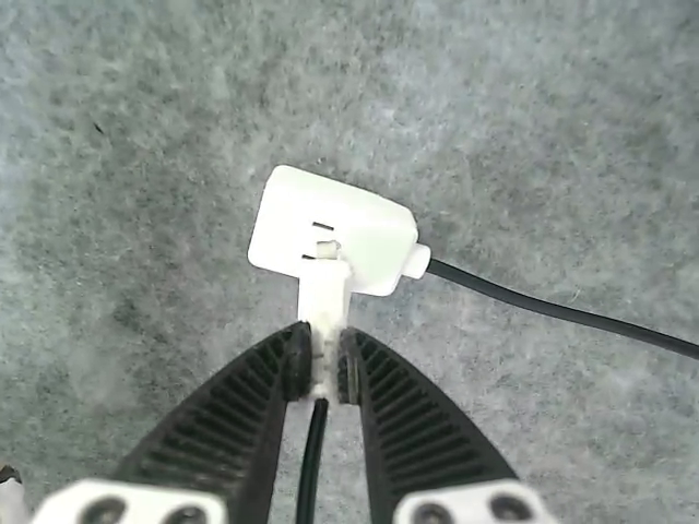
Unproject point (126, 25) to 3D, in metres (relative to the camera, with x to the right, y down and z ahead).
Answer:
(-0.070, -0.071, 0.147)

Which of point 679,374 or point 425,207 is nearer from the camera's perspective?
point 425,207

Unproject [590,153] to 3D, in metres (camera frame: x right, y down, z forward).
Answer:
(0.075, -0.036, 0.161)

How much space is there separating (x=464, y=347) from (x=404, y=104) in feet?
0.31

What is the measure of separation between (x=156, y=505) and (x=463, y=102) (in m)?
0.14

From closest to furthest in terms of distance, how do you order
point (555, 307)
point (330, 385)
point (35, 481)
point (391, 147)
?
point (330, 385)
point (391, 147)
point (555, 307)
point (35, 481)

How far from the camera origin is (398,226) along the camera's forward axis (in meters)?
0.15

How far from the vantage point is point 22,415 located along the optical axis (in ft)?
0.68

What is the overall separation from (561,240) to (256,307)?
0.370ft

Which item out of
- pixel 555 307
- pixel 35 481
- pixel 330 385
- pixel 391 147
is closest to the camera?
pixel 330 385

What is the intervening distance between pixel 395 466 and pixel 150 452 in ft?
0.14

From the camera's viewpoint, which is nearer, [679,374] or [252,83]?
[252,83]

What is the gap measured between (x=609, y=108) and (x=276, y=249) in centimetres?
11.3

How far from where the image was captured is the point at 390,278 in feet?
0.52

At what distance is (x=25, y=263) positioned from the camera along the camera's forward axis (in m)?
0.18

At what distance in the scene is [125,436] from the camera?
8.29 inches

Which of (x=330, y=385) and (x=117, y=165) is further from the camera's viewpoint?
(x=117, y=165)

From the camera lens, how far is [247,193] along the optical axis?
16.7 centimetres

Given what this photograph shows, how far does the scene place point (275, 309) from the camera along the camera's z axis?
184mm

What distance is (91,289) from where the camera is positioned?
0.18 metres

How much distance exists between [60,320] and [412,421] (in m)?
0.15

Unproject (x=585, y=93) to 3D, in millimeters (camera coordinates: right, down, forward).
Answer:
(70, -53, 154)

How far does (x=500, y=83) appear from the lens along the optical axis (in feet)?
0.50
